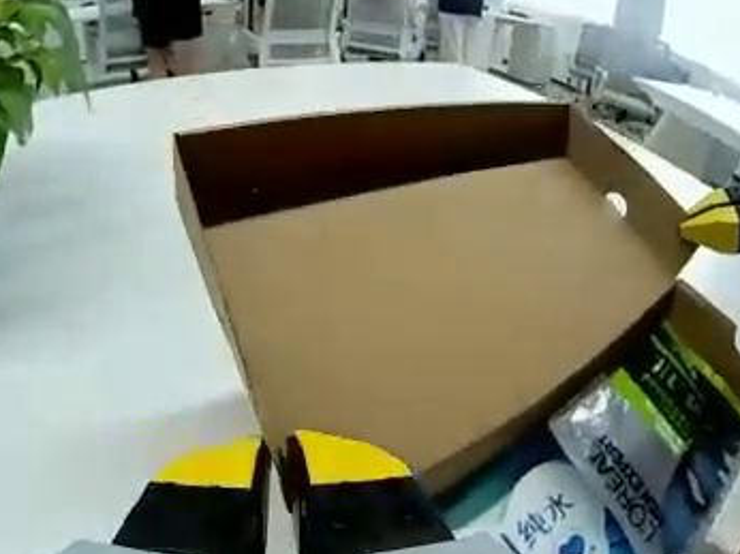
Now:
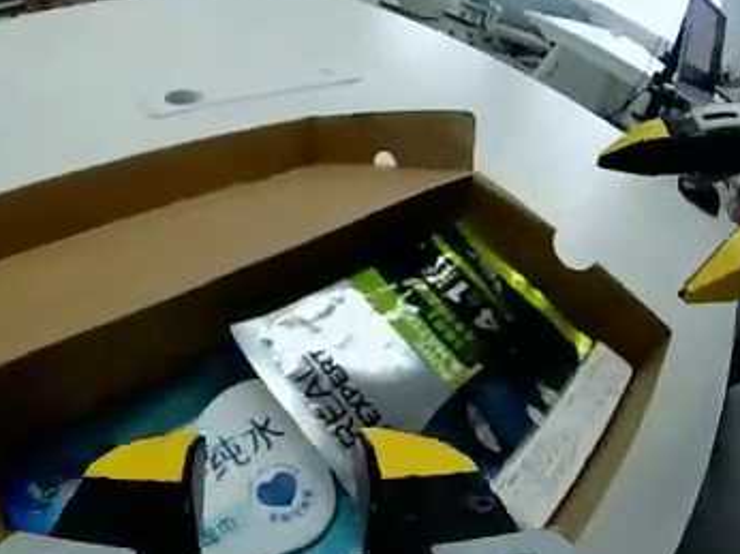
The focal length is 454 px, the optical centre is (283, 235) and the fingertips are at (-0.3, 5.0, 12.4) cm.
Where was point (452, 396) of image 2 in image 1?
[678, 465]
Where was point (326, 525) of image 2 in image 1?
out of view
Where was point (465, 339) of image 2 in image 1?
[681, 419]
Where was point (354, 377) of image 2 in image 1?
[625, 455]
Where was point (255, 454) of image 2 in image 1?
[555, 523]
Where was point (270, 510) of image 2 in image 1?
out of view
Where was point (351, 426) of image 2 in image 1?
[627, 493]
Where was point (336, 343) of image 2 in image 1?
[612, 429]
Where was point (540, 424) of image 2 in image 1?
[727, 484]
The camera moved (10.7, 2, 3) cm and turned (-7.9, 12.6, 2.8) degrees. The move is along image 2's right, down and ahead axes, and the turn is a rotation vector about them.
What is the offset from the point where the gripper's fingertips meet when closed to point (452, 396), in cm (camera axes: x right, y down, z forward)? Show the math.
In image 1: (678, 465)
Lens distortion: too large to triangulate
Estimated depth ≈ 17.5 cm
Right of the camera ≈ 7.2 cm
Down from the camera ≈ 6.9 cm
Offset = (right, down, depth) - fingertips = (7.2, 6.9, 17.5) - (-0.3, 5.0, 12.4) = (7.5, 1.9, 5.1) cm
Would closing now pinch that exact spot? no
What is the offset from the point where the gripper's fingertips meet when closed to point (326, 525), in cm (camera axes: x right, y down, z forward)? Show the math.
In image 1: out of view, so can't triangulate
Estimated depth ≈ 14.6 cm
Right of the camera ≈ 1.6 cm
Down from the camera ≈ 11.0 cm
Offset = (right, down, depth) - fingertips = (1.6, 11.0, 14.6) - (-0.3, 5.0, 12.4) = (1.9, 6.0, 2.2) cm
Would closing now pinch that exact spot? no
